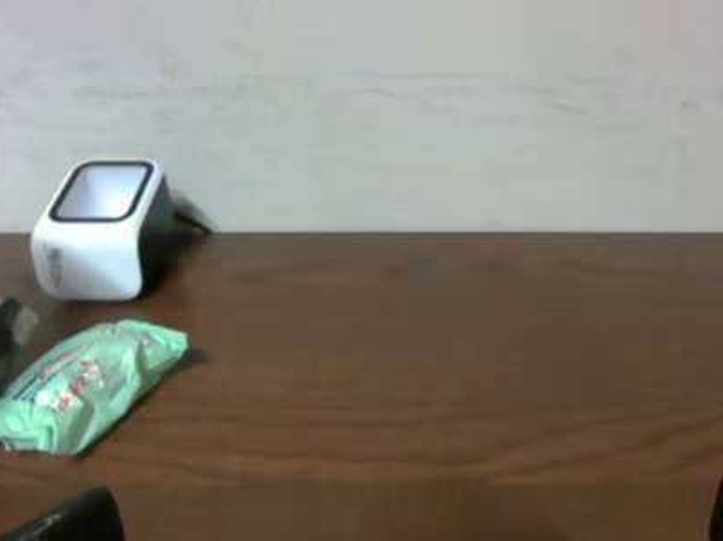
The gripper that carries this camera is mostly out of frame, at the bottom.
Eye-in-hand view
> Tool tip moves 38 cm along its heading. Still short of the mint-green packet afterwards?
no
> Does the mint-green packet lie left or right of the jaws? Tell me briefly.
Left.
